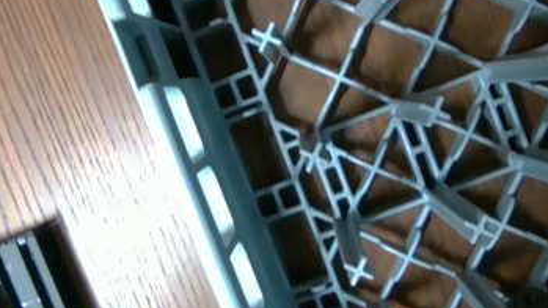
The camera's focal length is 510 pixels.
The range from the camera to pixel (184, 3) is 28.8 cm.
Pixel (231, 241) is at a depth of 24.4 cm.
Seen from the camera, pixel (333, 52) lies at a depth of 29.6 cm.
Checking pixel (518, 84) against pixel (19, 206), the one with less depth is pixel (518, 84).
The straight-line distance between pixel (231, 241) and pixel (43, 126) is 16.2 cm.
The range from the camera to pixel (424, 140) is 29.1 cm.
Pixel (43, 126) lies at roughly 32.2 cm from the camera.
